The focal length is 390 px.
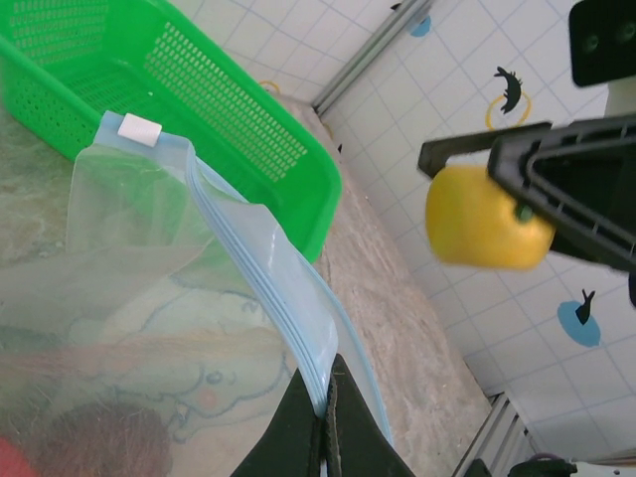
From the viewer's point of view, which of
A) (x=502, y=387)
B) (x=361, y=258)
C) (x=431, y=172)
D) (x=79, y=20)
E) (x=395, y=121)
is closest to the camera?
(x=431, y=172)

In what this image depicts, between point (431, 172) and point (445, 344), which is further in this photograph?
point (445, 344)

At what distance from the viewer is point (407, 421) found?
0.52 m

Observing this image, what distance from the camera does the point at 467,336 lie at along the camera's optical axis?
0.78 metres

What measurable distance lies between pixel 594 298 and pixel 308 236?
1.730ft

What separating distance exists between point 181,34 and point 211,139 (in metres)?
0.14

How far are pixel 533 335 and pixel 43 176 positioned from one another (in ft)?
2.54

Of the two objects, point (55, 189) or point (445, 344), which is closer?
point (55, 189)

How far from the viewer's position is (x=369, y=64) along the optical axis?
2.768 ft

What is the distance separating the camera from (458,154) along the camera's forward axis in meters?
0.20

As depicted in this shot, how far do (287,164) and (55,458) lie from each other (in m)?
0.43

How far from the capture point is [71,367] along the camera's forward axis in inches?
9.76

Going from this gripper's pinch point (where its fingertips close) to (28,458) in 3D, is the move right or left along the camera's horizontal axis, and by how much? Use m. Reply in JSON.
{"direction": "left", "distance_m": 0.166}

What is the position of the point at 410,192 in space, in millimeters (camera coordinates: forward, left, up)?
(828, -200, 102)

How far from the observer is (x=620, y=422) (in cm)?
64.1

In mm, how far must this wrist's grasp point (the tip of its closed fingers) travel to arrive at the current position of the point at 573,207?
115

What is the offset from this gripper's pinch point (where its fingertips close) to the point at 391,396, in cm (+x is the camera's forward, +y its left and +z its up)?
(42.7, -9.9, -17.6)

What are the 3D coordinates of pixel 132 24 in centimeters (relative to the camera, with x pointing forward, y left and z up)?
(48.5, 23.2, 27.2)

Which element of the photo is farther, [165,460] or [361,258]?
[361,258]

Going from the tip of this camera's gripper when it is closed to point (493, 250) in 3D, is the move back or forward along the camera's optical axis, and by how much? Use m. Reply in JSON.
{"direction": "forward", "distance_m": 0.059}

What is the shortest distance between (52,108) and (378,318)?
48.1 centimetres

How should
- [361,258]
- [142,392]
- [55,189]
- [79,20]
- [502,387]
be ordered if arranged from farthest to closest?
[502,387] > [361,258] > [79,20] > [55,189] > [142,392]

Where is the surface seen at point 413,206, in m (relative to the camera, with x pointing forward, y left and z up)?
(0.825, -0.205, 0.072)

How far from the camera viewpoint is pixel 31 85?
32.1cm

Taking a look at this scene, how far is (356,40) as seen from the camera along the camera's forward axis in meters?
0.81

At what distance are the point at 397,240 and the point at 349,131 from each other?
279 millimetres

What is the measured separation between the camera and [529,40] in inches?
26.59
